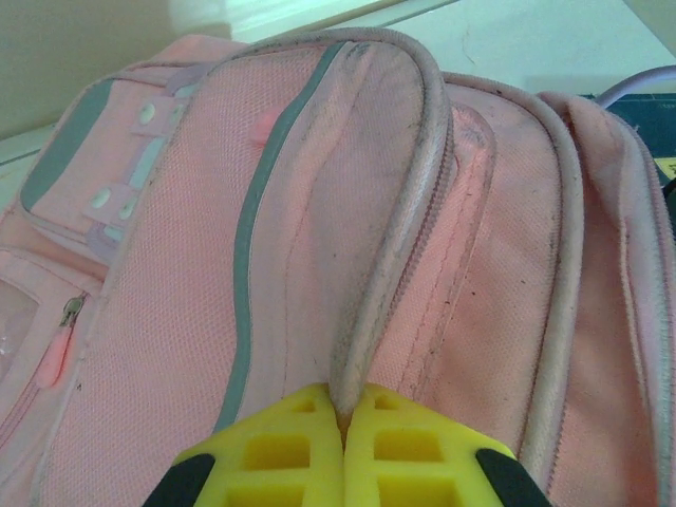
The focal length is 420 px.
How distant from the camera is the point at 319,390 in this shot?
87mm

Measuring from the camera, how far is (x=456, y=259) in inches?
4.80

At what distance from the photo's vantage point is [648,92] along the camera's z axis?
0.460 m

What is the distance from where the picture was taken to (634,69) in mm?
481

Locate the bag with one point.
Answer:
[180,285]

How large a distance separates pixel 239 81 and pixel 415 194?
0.109 metres

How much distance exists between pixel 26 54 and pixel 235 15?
178 mm

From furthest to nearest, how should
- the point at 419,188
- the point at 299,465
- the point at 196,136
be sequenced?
the point at 196,136 → the point at 419,188 → the point at 299,465

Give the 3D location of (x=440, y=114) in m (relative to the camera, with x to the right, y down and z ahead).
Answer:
(0.027, -0.037, 0.111)

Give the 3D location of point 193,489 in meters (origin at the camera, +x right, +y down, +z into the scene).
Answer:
(-0.020, 0.032, 0.055)

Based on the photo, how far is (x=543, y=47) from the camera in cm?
47.7

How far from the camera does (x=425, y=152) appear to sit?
4.11 inches

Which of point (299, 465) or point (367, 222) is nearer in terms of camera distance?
point (299, 465)

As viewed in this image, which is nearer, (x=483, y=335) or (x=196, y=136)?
(x=483, y=335)

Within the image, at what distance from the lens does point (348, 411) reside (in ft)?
0.255

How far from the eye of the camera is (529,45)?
475 mm

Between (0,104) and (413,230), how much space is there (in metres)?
0.418

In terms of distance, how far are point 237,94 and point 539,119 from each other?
115mm
